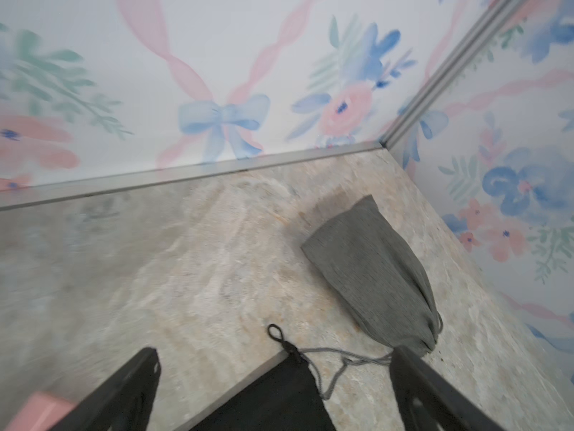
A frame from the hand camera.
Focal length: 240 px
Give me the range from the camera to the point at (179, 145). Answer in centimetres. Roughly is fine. 36 centimetres
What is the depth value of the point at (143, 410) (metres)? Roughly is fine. 0.08 metres
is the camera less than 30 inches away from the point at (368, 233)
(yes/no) yes
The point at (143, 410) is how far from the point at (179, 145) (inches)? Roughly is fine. 13 inches
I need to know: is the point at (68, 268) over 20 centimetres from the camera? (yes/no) yes
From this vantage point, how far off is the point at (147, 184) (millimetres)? 332 millimetres
